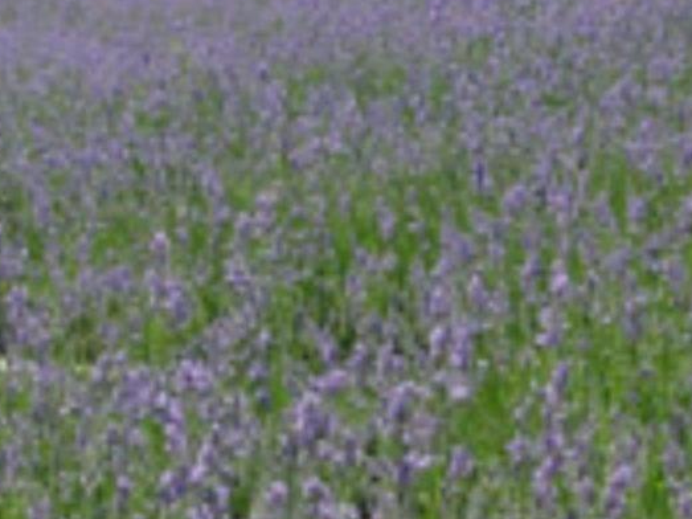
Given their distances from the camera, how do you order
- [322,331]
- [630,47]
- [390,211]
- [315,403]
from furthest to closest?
[630,47] > [390,211] > [322,331] > [315,403]

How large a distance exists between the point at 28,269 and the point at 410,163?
1.06m

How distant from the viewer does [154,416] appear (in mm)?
3046

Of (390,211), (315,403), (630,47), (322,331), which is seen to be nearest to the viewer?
(315,403)

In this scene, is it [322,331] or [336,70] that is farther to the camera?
[336,70]

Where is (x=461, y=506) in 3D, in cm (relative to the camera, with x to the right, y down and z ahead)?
(19, 41, 292)

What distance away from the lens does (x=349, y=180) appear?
4.56 m

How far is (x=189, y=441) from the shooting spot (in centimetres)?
277

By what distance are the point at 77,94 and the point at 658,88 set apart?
216 cm

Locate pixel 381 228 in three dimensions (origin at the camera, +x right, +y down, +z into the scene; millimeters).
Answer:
(84, -75, 4133)

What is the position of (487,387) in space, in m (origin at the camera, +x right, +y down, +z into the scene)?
(0.26, 0.24, 3.33)

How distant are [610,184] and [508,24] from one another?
2.08m

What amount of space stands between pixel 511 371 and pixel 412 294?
643 millimetres

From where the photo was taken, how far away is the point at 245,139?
206 inches

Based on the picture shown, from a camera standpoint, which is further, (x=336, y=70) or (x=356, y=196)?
(x=336, y=70)

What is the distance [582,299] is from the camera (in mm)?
3653

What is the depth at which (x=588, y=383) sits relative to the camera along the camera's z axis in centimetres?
326

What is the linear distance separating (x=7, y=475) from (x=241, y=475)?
0.37m

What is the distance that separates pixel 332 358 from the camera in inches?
144

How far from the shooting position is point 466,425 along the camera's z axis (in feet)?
10.1

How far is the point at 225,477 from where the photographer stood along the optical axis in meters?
2.70

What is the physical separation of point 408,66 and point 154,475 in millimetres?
3325

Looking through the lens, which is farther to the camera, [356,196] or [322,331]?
[356,196]
